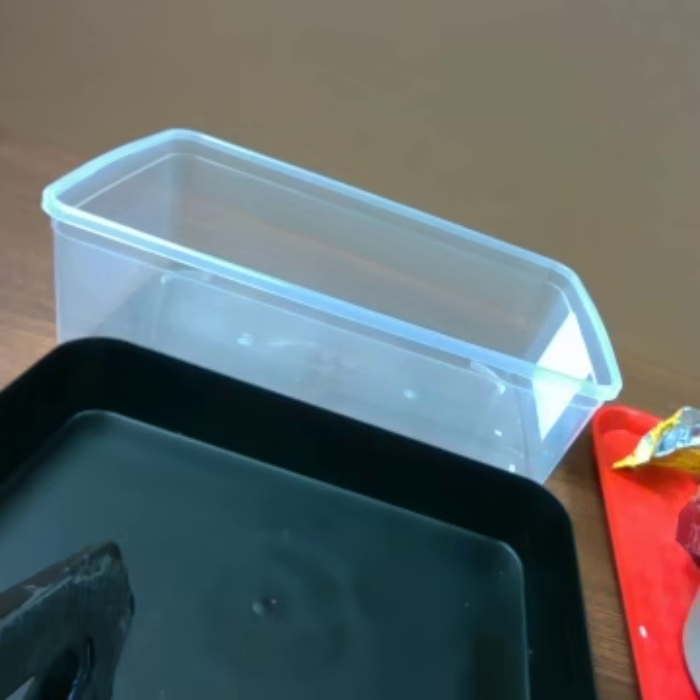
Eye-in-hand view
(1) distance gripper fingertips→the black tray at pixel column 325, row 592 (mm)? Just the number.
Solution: 212
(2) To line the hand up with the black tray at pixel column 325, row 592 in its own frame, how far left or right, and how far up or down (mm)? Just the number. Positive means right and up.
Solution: [-52, -152]
